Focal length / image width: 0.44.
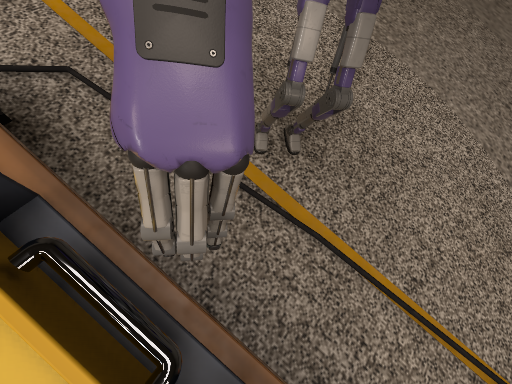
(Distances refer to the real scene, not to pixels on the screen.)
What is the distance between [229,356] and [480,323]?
1718 millimetres

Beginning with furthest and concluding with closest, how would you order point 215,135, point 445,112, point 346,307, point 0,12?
1. point 445,112
2. point 0,12
3. point 346,307
4. point 215,135

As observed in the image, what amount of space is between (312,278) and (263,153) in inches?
27.15

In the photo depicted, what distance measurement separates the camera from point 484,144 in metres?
1.826

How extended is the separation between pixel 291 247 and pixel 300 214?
0.177m

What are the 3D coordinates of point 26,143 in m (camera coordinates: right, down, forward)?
(-1.010, -0.213, 1.040)

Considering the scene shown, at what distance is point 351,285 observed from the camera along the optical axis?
1172 millimetres

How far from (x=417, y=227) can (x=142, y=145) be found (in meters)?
1.652

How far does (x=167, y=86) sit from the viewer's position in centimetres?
9.5

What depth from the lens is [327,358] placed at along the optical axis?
40.54 inches

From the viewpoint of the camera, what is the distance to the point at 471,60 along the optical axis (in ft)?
7.304

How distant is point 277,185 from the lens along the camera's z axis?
1252mm

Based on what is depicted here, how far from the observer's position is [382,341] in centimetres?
111.3

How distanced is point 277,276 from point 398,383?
0.718 metres

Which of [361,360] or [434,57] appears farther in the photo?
[434,57]

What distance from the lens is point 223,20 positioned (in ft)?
0.312

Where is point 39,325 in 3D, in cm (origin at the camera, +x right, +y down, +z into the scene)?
(-11.9, 7.3, 13.0)

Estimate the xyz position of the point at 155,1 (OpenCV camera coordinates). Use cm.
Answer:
(-3.7, -7.0, 8.7)

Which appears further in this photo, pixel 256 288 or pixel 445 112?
pixel 445 112

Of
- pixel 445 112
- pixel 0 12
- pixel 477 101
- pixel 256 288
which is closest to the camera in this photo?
pixel 256 288

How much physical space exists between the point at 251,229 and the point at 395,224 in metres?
0.854

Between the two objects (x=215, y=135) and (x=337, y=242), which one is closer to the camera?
(x=215, y=135)

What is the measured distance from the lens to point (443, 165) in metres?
1.633
